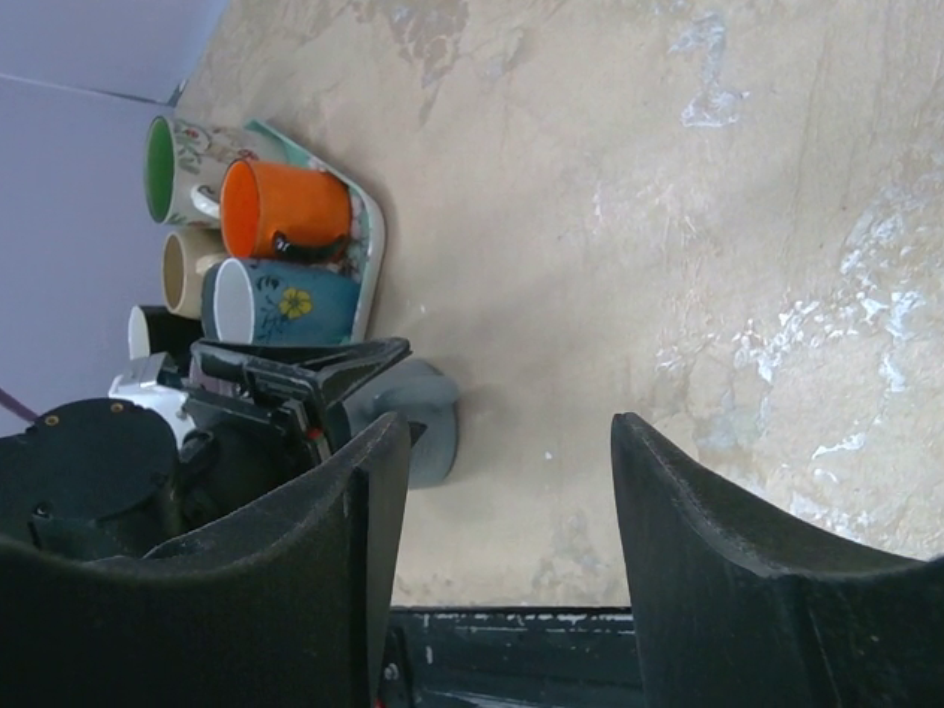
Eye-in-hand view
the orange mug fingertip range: 17.3 inches
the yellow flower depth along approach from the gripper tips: 10.8 inches
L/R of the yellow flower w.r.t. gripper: left
